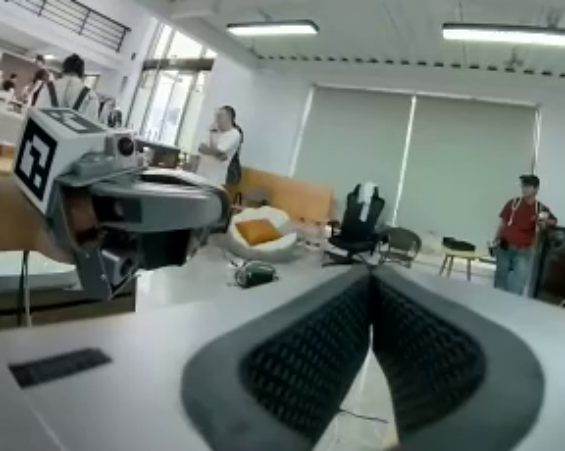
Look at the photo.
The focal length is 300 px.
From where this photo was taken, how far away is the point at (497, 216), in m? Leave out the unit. 3.051
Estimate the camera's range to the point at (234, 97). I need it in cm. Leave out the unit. 497.2
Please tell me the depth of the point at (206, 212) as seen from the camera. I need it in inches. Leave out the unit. 9.4
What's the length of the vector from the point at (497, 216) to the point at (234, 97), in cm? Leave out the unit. 454.1
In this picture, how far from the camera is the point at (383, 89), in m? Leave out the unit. 3.557
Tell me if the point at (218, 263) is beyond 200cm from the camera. yep
